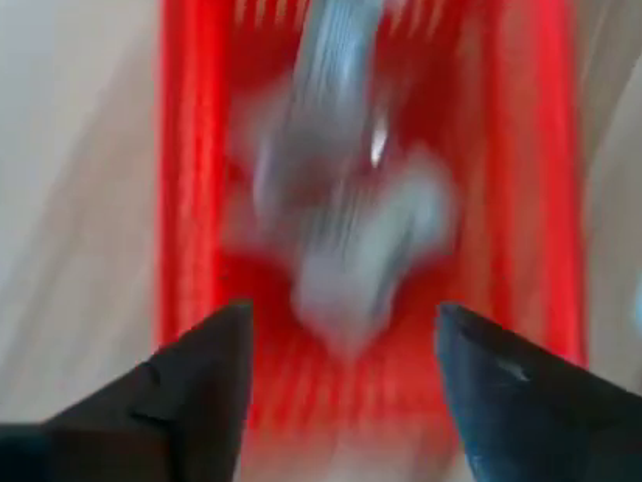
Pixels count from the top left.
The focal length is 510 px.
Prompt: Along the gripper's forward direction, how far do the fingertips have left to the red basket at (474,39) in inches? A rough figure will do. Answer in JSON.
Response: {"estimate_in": 4}

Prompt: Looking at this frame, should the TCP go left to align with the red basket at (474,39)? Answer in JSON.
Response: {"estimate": false}

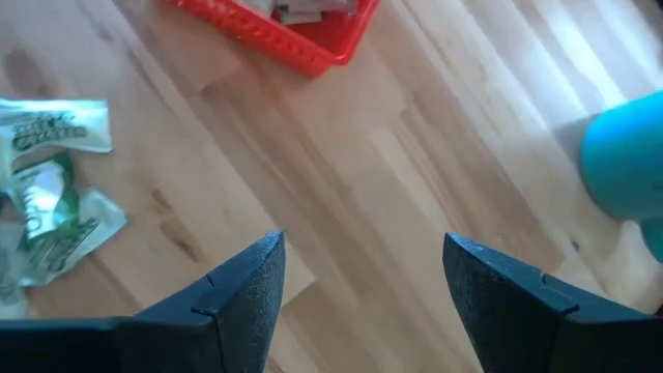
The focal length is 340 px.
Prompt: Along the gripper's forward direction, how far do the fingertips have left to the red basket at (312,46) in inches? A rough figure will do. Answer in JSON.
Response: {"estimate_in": 4}

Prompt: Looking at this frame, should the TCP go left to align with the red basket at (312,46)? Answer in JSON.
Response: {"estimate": true}

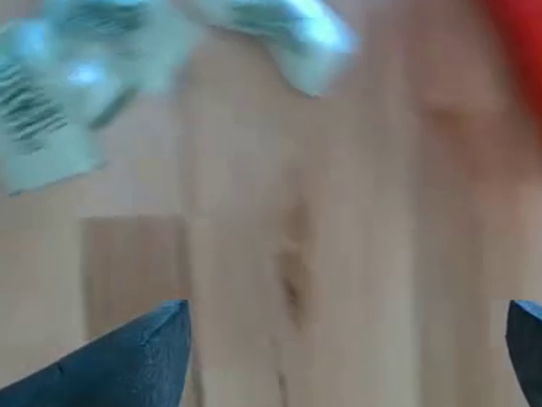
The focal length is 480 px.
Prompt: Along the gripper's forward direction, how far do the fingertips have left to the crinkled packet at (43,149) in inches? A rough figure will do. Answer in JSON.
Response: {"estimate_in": 3}

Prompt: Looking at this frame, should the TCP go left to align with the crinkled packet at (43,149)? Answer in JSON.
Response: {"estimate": true}

